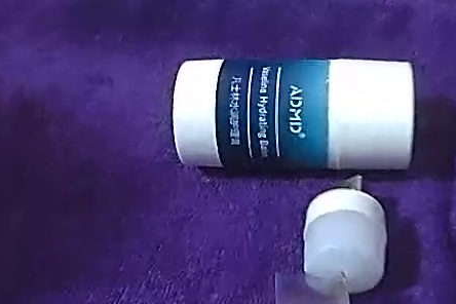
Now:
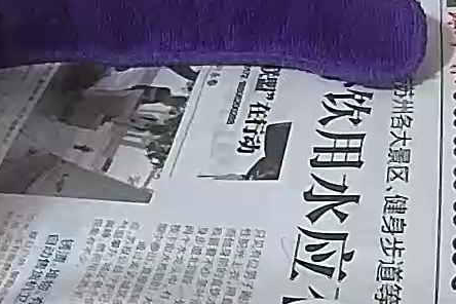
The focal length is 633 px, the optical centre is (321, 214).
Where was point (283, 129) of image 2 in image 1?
out of view
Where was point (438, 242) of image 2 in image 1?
out of view
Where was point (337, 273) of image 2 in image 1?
out of view
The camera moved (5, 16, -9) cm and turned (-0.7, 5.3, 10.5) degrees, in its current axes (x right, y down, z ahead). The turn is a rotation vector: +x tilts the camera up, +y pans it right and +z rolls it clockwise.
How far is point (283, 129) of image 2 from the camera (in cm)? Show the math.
Match in image 1: out of view, so can't triangulate
Depth ≈ 18.7 cm
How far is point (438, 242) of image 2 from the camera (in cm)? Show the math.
Match in image 1: out of view, so can't triangulate
Depth ≈ 15.6 cm
